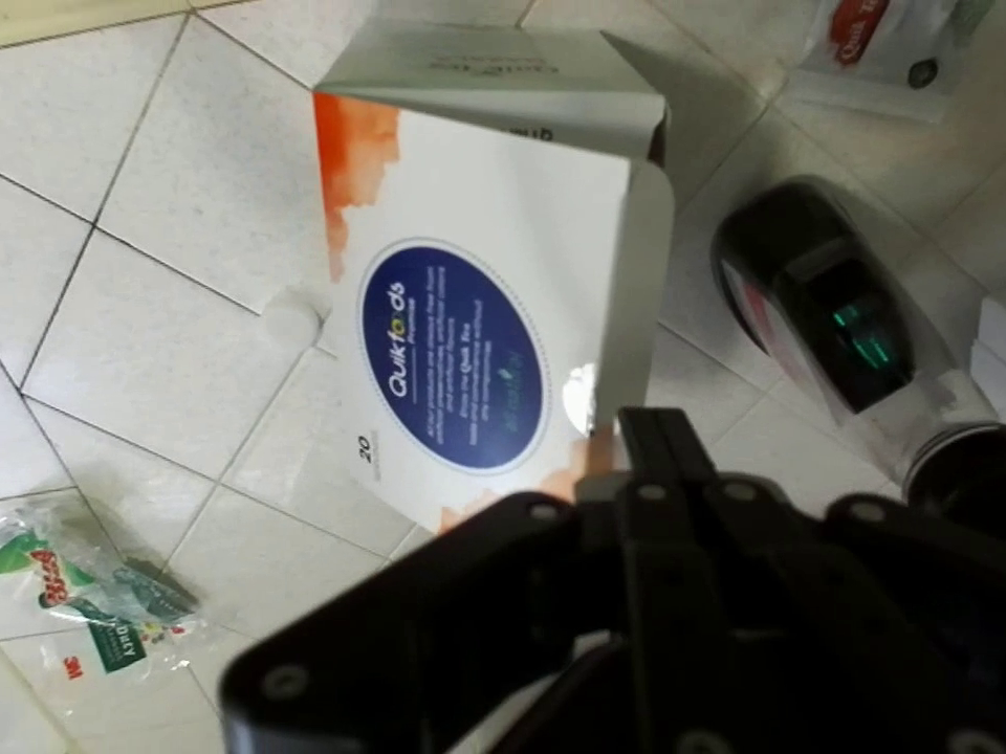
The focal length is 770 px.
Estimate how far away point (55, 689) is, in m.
0.524
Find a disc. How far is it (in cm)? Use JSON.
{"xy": [287, 320], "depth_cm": 38.0}
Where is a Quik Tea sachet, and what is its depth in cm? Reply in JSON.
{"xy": [882, 58], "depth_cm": 32.2}
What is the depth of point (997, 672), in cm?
10.3
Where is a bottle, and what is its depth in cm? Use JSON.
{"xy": [862, 345], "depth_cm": 27.5}
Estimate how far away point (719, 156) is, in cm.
34.6
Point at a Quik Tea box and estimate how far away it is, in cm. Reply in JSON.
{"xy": [489, 283], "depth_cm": 20.1}
